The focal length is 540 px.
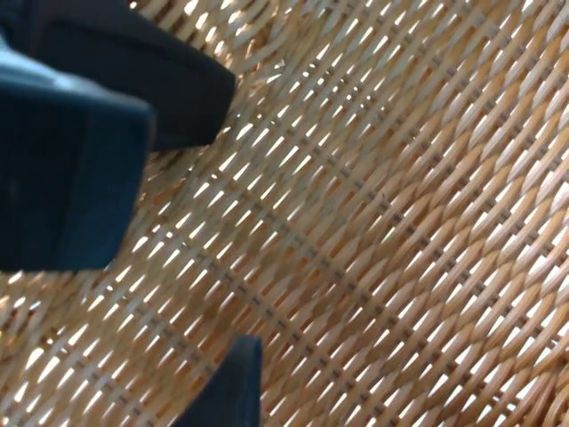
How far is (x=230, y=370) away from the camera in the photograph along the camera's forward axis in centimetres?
9.8

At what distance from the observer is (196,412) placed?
0.084 meters

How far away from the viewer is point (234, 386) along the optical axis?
0.091 meters

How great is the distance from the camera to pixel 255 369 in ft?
0.328
